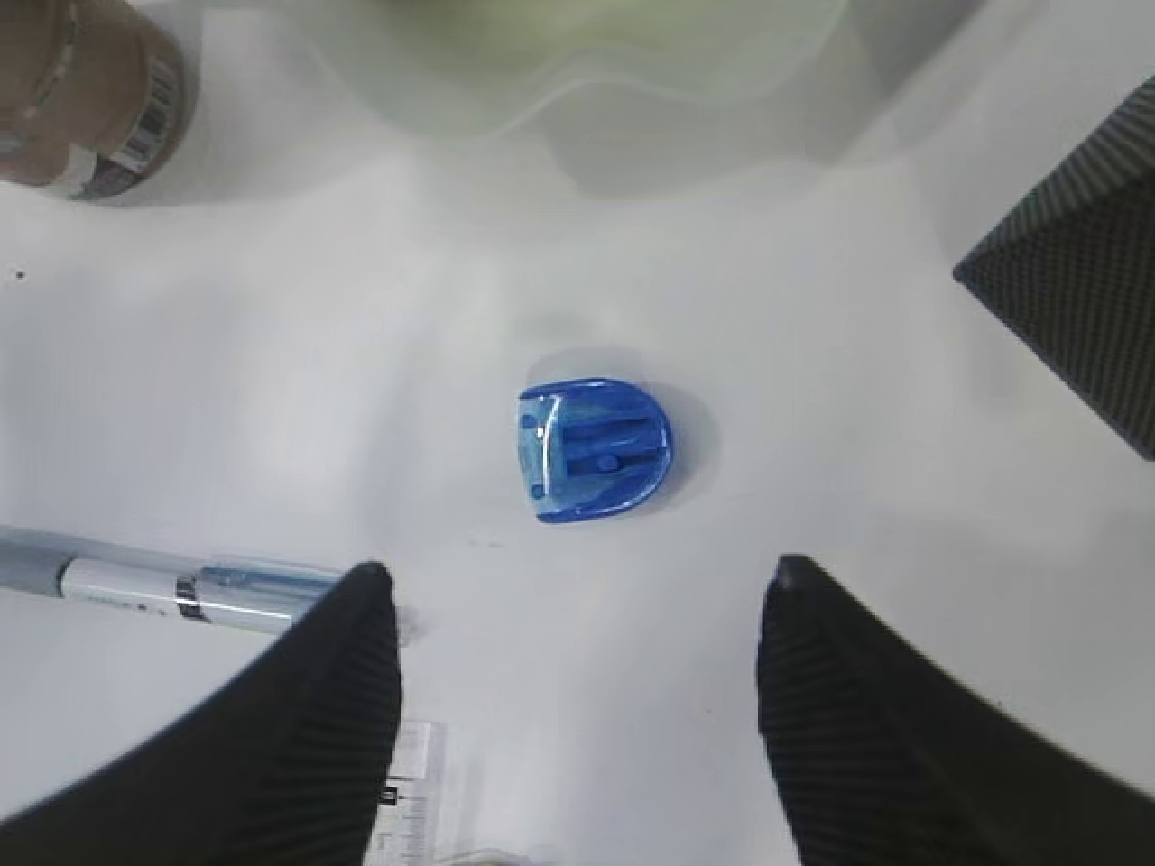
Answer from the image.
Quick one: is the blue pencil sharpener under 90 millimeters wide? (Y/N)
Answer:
Y
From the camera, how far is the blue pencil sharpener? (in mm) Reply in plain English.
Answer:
The z-distance from the camera to the blue pencil sharpener is 229 millimeters.
